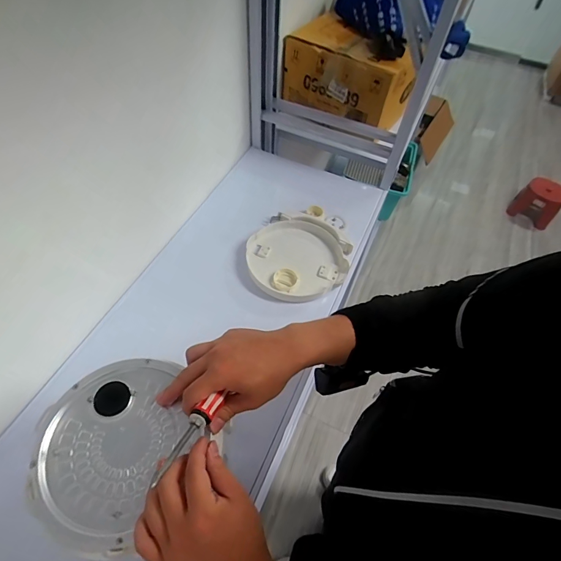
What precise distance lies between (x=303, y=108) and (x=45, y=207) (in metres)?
0.710

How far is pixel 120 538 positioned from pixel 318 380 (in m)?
0.265

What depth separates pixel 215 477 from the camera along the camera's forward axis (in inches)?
14.41

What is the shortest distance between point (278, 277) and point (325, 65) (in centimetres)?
67.0

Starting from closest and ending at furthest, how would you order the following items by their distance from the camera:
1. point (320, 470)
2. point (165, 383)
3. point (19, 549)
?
point (165, 383)
point (19, 549)
point (320, 470)

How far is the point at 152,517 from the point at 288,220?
639 millimetres

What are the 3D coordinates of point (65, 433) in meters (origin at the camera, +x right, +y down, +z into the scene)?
(-0.240, 0.171, 0.398)

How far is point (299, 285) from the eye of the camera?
29.63 inches

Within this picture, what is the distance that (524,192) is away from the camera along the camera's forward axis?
7.133ft

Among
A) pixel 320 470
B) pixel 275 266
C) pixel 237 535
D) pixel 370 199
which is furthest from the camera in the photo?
pixel 320 470

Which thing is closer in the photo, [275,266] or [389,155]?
[275,266]

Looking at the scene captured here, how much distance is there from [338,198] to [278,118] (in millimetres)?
296

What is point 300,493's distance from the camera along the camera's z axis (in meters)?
1.368

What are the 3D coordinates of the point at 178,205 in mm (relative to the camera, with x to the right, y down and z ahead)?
(-254, -187, 887)

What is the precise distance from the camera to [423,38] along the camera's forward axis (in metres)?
0.937

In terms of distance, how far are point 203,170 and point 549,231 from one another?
223.7cm

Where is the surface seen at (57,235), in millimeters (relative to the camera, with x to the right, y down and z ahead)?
(-474, -96, 758)

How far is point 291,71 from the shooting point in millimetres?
1171

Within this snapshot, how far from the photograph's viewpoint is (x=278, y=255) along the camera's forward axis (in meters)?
0.800

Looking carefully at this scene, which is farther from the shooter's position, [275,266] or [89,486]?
[275,266]

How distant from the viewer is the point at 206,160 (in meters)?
0.876

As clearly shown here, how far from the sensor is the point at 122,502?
0.365m

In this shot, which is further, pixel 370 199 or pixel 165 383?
pixel 370 199
